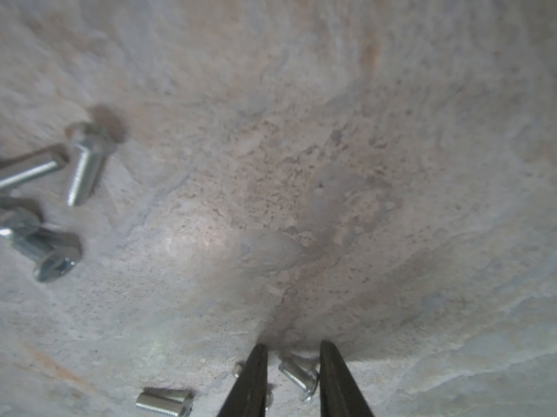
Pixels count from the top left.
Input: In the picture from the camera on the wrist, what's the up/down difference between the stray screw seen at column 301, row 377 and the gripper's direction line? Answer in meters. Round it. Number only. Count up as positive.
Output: -0.01
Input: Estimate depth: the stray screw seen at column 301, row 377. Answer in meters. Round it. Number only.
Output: 0.10
